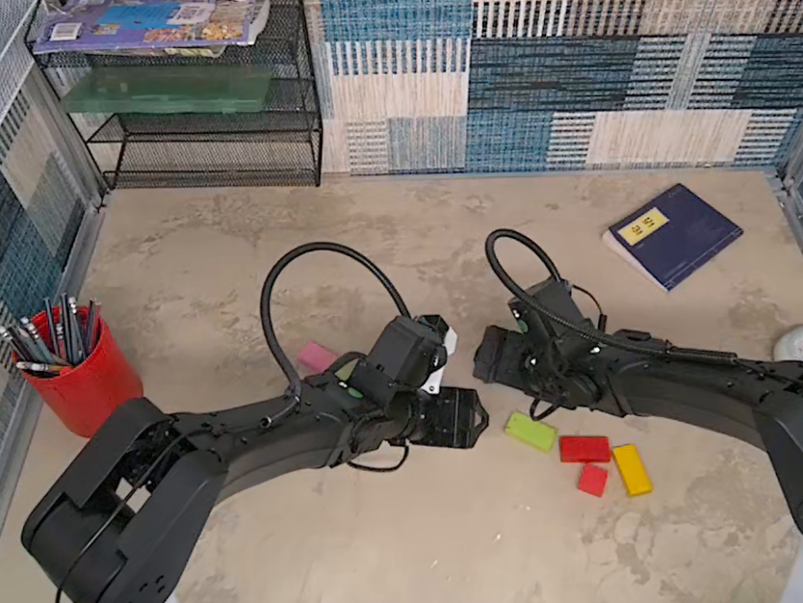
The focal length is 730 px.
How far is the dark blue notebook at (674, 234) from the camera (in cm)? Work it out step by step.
Endpoints: (647, 201), (700, 267)
Real span: about 13.2 cm
Apparent span = sqrt((700 - 647)^2 + (267 - 201)^2) = 85 px
Distance = focal length * real span / apparent span = 730 * 13.2 / 85 = 113.4 cm
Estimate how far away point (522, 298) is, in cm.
73.1
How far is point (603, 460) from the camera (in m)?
0.921
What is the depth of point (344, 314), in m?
1.060
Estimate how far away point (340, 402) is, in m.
0.690
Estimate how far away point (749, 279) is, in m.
1.102
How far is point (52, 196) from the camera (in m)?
1.151
